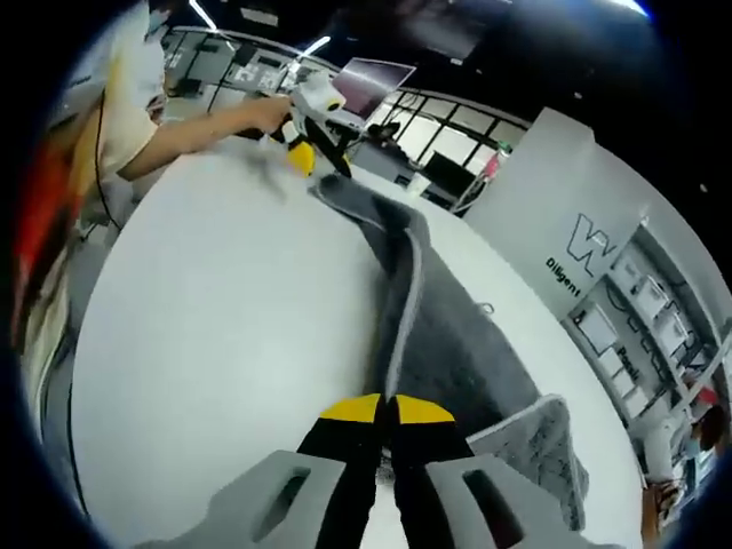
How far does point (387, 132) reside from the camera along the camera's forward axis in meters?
2.73

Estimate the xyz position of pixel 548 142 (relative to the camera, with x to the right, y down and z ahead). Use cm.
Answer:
(200.3, -168.8, 195.8)

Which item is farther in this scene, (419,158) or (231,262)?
(419,158)

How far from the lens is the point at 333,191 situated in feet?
1.29

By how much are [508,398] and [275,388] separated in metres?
0.22

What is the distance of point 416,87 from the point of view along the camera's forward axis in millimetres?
4100

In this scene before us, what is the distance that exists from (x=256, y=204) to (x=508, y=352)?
0.38m

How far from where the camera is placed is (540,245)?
2229mm

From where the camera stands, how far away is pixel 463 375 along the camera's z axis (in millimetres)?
204

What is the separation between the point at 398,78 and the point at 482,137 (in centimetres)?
375.1

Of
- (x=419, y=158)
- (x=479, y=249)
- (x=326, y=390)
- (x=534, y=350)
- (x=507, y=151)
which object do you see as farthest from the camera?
(x=419, y=158)

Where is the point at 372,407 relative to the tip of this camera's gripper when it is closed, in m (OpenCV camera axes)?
(-0.014, -0.004, -0.035)

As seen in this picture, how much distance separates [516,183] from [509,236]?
2.154 feet

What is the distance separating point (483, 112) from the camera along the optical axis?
3.19 m

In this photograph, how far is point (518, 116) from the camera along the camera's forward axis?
2552mm

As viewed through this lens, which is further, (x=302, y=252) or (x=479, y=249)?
(x=479, y=249)

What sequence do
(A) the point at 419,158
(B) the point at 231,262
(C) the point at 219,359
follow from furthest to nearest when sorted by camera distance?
1. (A) the point at 419,158
2. (B) the point at 231,262
3. (C) the point at 219,359

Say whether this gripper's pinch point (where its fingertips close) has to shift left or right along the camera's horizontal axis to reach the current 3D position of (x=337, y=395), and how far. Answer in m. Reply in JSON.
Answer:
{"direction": "left", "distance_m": 0.037}

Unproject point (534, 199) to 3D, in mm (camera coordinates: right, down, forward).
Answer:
(1780, -978, 2227)

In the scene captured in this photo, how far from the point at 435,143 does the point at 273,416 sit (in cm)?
492.9

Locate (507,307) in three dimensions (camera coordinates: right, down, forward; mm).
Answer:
(287, 49, 486)

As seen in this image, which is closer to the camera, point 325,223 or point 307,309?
point 307,309

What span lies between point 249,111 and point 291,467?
18.23 inches

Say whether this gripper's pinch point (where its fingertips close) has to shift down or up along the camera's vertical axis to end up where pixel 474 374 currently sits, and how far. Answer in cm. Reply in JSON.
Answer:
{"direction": "down", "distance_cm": 3.0}

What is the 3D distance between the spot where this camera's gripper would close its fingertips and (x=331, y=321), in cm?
8.1

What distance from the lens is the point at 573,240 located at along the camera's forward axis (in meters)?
1.94

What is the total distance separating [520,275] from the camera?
2.41 metres
